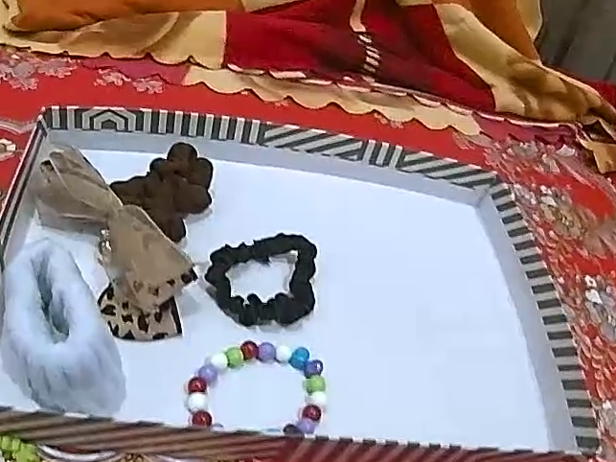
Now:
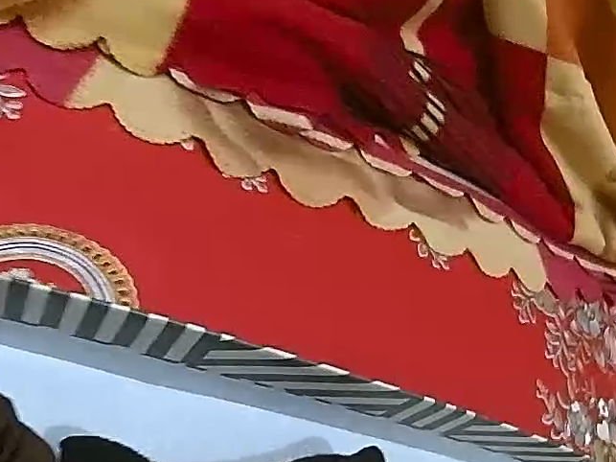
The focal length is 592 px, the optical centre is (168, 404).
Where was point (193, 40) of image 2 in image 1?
[235, 49]
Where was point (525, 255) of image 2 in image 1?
[461, 119]
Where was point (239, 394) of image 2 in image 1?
[287, 158]
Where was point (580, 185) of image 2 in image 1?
[491, 75]
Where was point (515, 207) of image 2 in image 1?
[446, 96]
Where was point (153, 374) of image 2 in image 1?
[247, 156]
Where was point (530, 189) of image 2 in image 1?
[453, 84]
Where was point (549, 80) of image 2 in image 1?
[442, 19]
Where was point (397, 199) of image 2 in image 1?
[362, 100]
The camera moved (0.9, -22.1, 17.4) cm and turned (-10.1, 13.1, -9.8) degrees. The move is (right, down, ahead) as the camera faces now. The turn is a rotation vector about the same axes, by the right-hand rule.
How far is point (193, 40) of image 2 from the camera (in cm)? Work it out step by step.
Same point in image 1: (235, 49)
Lens distortion: too large to triangulate
Depth by eye ≈ 22.0 cm
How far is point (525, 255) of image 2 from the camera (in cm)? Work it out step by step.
Same point in image 1: (461, 119)
Lens distortion: too large to triangulate
Depth by eye ≈ 29.3 cm
